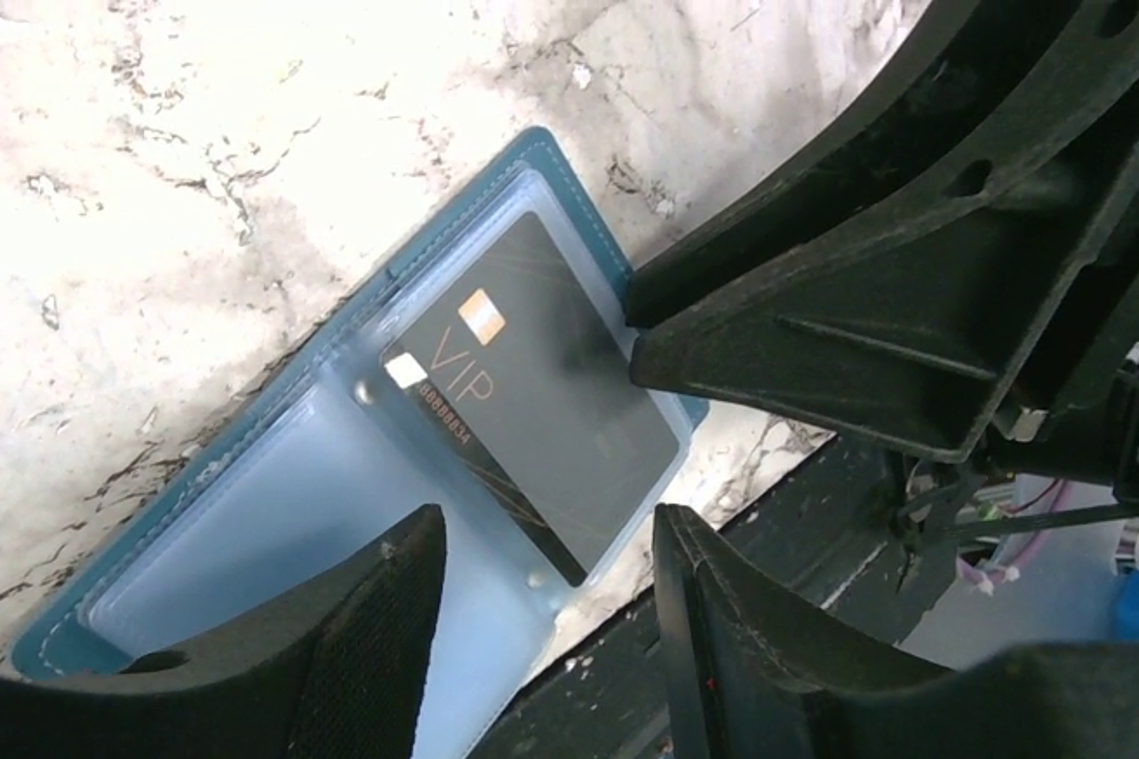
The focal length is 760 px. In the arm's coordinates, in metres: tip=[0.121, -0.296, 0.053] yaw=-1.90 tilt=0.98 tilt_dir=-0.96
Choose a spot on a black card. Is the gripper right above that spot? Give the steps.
Black card: at (509, 365)
Going straight down, the gripper lands at: (447, 488)
Gap right in the image ≈ 0.017 m
Gap up in the image ≈ 0.028 m
Image right, in the arm's axes = (cos(yaw), sin(yaw)) = (cos(-1.90), sin(-1.90)) = (-0.323, -0.946)
Image up, in the arm's axes = (-sin(yaw), cos(yaw)) = (0.946, -0.323)
Move = gap right × image right + gap up × image up = 0.017 × (-0.323, -0.946) + 0.028 × (0.946, -0.323) = (0.021, -0.025) m
New position = tip + move = (0.121, -0.296) + (0.021, -0.025) = (0.142, -0.321) m
Length of the move = √(0.021² + (-0.025)²) = 0.033 m
Lined up (within 0.02 m)? 0.033 ≥ 0.02, so no
